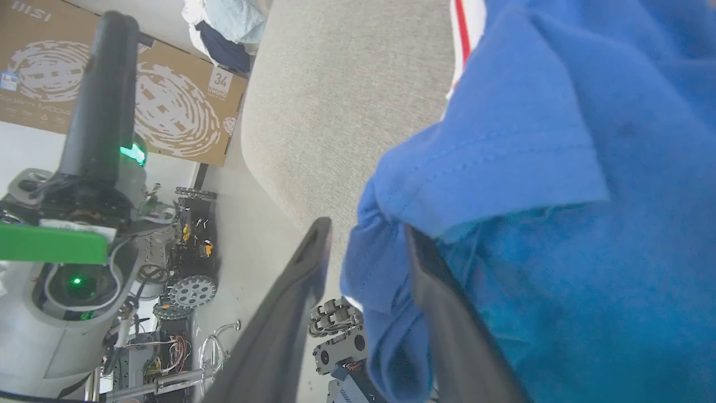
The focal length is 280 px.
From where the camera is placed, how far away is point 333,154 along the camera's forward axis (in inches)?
9.10

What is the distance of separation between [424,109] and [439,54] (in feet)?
0.106

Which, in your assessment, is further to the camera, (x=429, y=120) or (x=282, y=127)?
(x=282, y=127)

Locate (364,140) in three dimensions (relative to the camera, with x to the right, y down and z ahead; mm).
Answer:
(5, -43, 198)

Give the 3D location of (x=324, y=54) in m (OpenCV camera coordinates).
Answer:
(-0.032, -0.145, 0.269)

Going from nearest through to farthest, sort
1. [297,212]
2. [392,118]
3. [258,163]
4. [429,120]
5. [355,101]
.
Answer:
[429,120] < [392,118] < [355,101] < [297,212] < [258,163]

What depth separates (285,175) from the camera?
30.7cm

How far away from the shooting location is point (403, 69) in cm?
17.6

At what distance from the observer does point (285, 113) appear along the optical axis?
331 millimetres

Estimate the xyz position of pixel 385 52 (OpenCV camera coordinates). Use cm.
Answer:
(2.0, -10.4, 19.3)

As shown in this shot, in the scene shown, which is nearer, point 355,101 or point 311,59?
point 355,101

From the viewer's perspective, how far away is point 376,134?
19.0 cm

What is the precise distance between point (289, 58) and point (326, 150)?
0.179m

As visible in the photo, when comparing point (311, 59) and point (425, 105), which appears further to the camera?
point (311, 59)

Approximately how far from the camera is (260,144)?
387mm

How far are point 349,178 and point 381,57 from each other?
90mm

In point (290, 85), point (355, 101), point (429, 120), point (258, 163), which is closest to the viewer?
point (429, 120)

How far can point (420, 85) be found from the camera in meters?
0.163

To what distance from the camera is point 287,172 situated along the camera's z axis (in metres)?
0.304

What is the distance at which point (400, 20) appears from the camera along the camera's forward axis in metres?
0.187

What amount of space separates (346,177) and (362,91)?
6.6 cm

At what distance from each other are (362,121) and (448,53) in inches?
2.92

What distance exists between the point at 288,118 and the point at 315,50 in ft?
0.261
